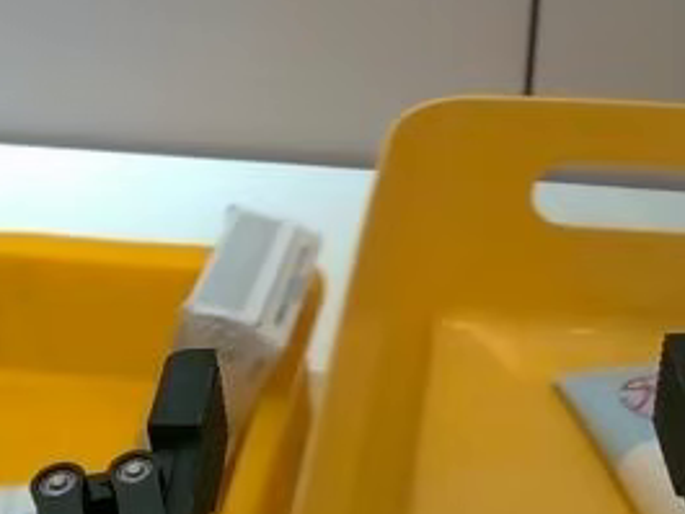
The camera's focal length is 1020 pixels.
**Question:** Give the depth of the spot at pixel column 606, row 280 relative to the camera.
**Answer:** Approx. 0.442 metres

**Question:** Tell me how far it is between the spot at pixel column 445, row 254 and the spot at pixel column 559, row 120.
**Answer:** Approx. 0.082 metres

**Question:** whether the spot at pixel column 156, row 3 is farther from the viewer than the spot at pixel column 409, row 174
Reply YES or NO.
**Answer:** YES

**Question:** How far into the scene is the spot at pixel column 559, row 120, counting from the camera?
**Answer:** Approx. 0.380 metres

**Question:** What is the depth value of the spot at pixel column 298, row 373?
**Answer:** Approx. 0.359 metres

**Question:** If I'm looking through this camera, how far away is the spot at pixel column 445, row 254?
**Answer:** Approx. 0.433 metres

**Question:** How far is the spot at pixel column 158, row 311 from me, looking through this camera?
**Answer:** Approx. 0.405 metres

